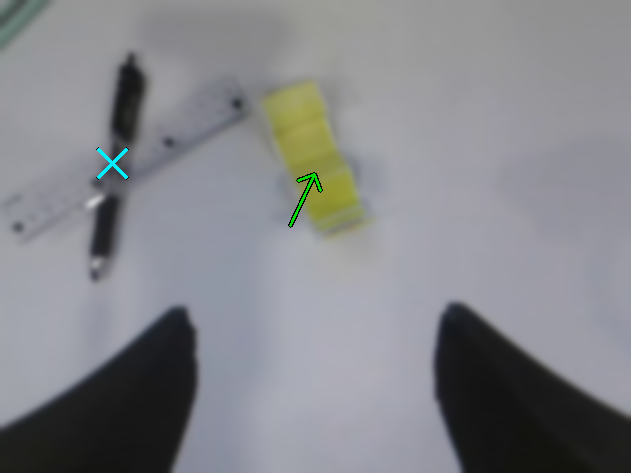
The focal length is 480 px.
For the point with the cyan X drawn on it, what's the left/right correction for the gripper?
Left 12.0 cm
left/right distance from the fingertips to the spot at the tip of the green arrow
Right 0.4 cm
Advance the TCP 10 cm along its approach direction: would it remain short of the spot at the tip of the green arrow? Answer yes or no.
Yes
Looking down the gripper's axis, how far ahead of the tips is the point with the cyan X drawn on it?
19.2 cm
